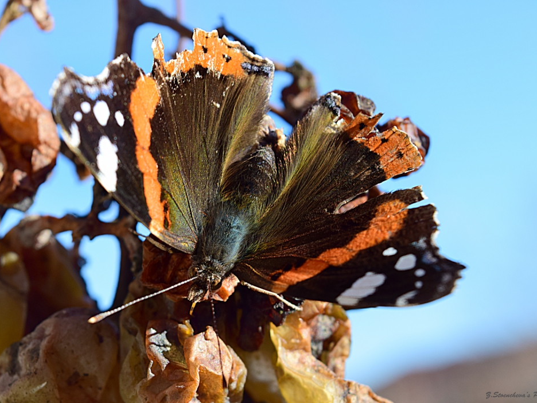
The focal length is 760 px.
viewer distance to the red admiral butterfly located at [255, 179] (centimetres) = 9
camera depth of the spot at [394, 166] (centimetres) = 9
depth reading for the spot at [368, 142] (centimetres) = 9
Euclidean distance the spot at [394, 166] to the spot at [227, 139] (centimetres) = 2
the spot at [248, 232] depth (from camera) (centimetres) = 10
